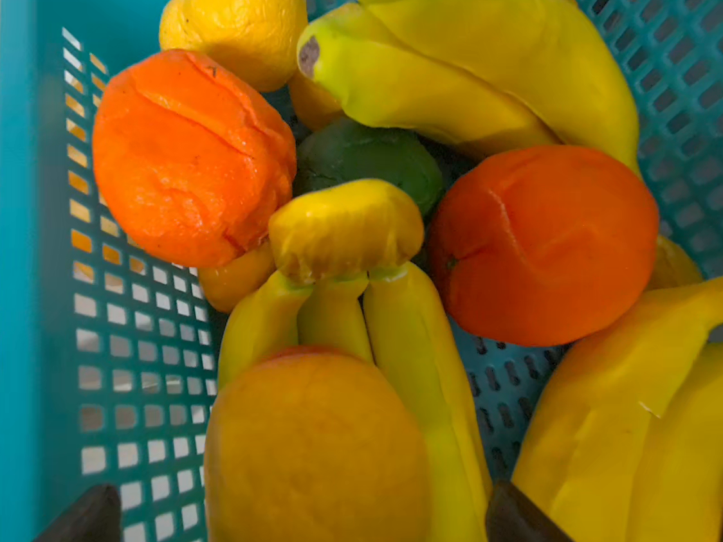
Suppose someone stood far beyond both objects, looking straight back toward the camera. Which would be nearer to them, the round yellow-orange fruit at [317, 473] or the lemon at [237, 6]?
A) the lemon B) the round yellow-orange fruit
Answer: A
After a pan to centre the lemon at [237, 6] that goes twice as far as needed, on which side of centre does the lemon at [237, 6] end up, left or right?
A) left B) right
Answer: B
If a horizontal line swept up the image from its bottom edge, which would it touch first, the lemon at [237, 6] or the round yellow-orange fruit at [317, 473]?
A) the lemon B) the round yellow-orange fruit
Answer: B
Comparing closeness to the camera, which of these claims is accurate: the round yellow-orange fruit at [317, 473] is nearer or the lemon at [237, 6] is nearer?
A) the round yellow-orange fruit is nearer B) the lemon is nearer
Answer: A
